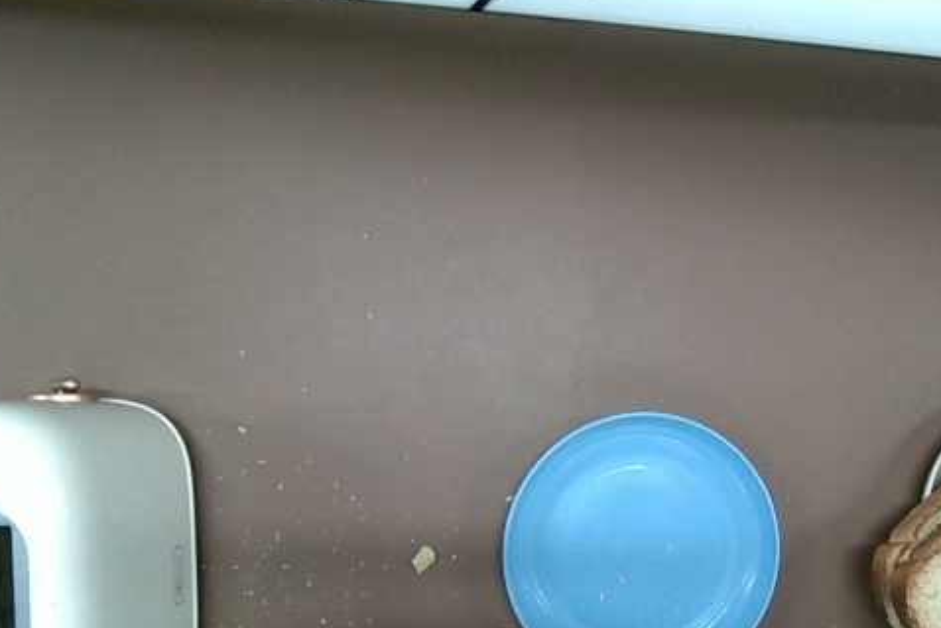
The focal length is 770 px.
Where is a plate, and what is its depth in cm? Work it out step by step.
Pixel: (640, 540)
Endpoints: (504, 551), (778, 551)
Apparent size = 778 - 504 = 274 px
Physical size ≈ 19.6 cm
Depth = focal length · physical size / apparent size = 770 · 19.6 / 274 = 55.1 cm
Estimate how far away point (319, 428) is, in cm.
54.2
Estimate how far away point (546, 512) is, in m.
0.55
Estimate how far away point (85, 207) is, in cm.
52.7
